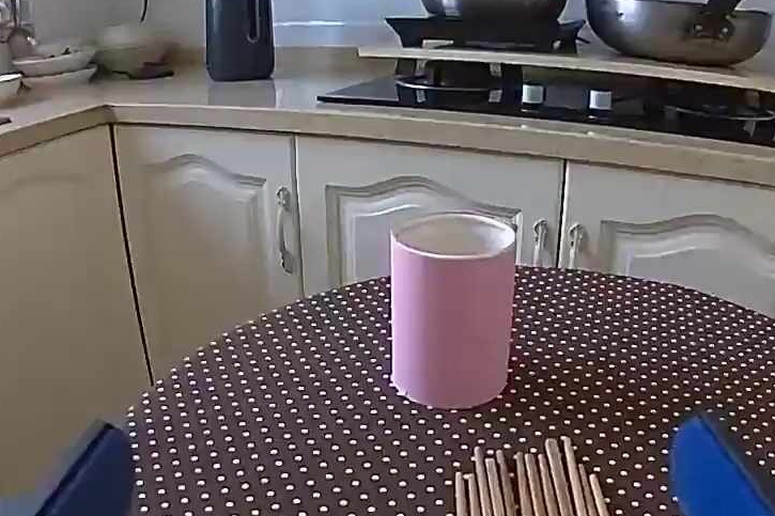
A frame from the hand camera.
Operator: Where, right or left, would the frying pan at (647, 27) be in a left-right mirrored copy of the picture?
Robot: left
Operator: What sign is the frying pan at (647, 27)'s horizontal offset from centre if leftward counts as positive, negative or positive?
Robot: negative
